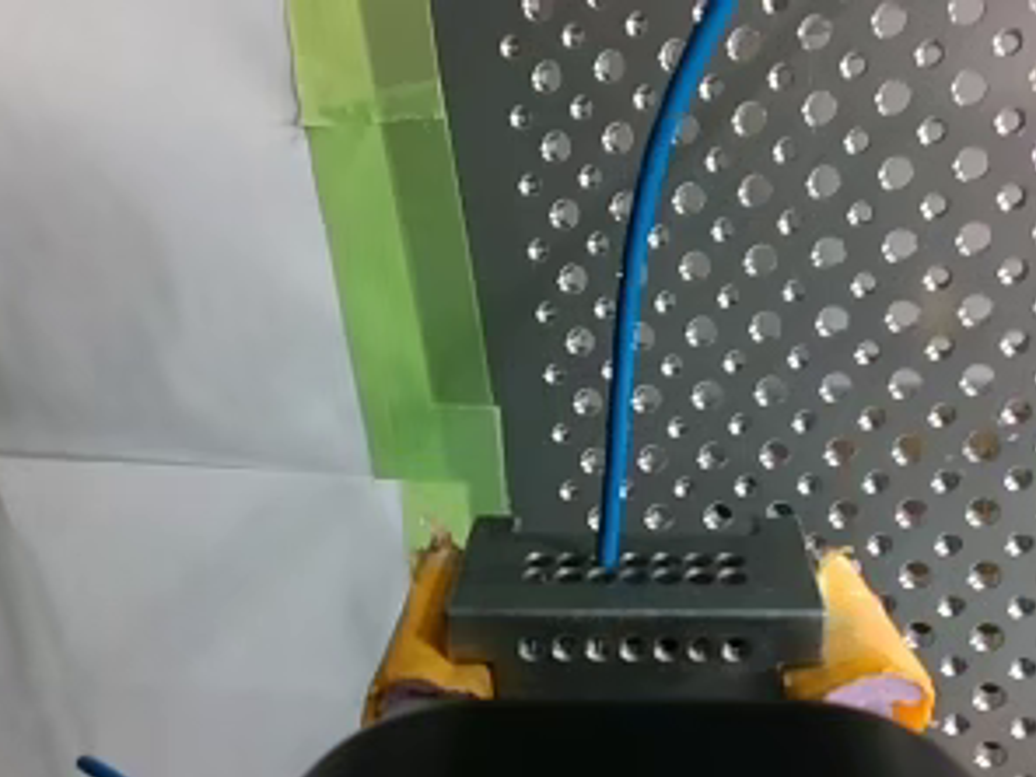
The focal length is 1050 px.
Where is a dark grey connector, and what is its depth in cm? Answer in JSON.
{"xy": [635, 593], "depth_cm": 11.6}
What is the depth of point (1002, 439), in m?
0.309
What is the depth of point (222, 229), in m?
0.367
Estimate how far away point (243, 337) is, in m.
0.376
